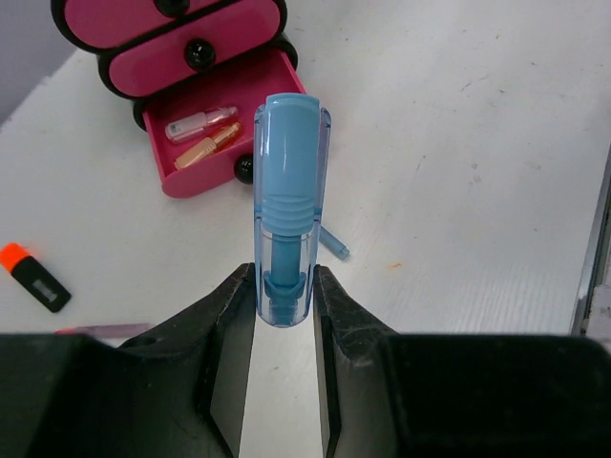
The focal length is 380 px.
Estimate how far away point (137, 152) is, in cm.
45.3
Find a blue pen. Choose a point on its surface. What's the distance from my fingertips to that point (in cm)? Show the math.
Where the fingertips would meet: at (284, 274), depth ≈ 14.9 cm
Blue pen: at (291, 123), depth ≈ 12.7 cm
Ahead = object depth − fingertip depth = 12.7 − 14.9 = -2.2 cm
Right of the fingertips ≈ 0.3 cm
Down from the fingertips ≈ -5.4 cm
Total distance = √(ahead² + right² + down²) = √((-2.2)² + 0.3² + (-5.4)²) = 5.8 cm
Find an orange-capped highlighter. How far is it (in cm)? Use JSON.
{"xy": [17, 261], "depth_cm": 39.6}
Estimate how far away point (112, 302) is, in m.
0.373
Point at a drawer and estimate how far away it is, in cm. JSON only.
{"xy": [98, 26], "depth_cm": 32.1}
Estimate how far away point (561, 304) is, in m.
0.299
